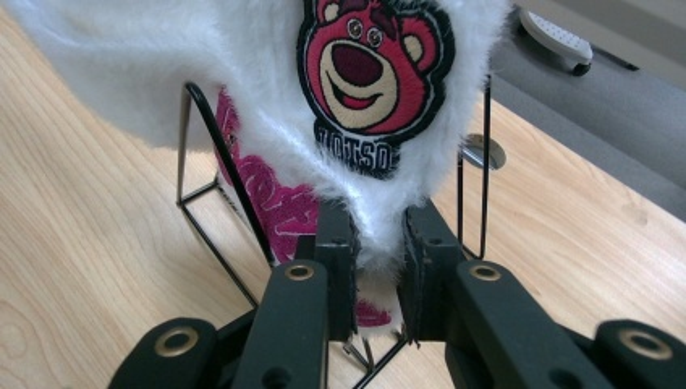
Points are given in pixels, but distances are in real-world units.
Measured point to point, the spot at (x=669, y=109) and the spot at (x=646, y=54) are 27.8 inches apart.
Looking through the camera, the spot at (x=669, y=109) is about 59.2 inches away.
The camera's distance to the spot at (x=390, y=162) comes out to 3.8 inches.
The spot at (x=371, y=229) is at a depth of 3.7 inches.
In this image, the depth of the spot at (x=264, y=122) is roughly 4.3 inches.
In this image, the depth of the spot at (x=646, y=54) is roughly 40.3 inches.
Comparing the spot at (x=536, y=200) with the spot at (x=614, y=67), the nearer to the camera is the spot at (x=536, y=200).
